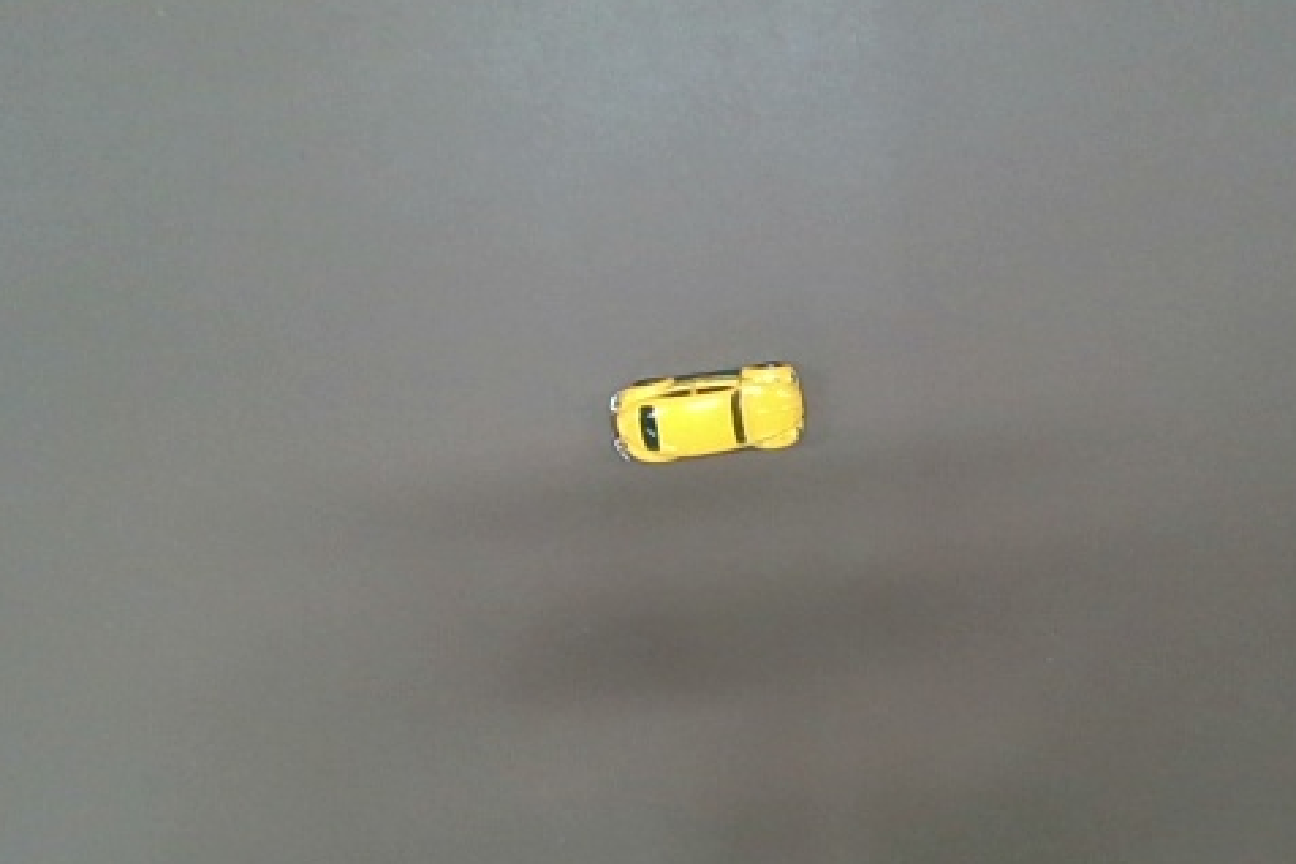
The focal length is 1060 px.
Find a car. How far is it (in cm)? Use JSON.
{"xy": [672, 417], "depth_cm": 58.2}
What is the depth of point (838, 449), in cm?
62.2
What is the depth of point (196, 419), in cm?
61.2
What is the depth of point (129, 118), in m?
0.568
